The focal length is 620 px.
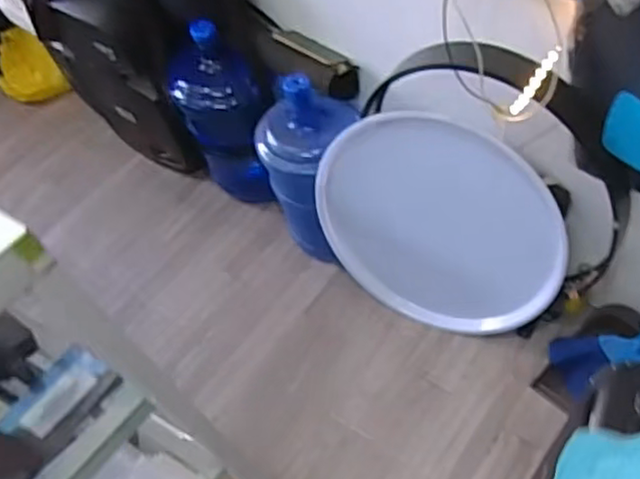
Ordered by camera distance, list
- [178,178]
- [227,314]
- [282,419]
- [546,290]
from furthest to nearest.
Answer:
[178,178] → [227,314] → [282,419] → [546,290]

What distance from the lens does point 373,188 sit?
1440 mm

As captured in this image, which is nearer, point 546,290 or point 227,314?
point 546,290

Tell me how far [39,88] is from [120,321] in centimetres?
89.7

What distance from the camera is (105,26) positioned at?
1.617m

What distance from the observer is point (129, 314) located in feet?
5.622

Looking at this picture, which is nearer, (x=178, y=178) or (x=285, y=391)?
(x=285, y=391)

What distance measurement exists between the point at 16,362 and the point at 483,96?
0.797 metres

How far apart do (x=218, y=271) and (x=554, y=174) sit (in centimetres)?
92.5

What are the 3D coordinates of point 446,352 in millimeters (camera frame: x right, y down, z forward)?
(314, 279, 1505)

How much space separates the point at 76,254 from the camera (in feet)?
6.069

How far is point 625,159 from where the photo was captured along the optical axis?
1025mm

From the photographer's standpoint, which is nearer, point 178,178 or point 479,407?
point 479,407

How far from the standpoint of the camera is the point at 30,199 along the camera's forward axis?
6.462ft

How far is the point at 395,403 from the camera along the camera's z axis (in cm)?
147.2

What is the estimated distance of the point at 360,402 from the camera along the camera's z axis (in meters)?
1.502

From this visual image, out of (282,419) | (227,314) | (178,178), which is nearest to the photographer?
(282,419)

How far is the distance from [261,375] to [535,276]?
721 mm

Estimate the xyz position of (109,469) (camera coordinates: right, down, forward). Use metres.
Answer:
(-0.274, 0.316, 0.893)

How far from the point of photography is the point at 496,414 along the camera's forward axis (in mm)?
1415

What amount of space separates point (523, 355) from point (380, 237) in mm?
459

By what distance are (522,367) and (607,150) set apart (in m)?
0.634

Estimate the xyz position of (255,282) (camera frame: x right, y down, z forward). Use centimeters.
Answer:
(-15.3, 12.7, 174.7)
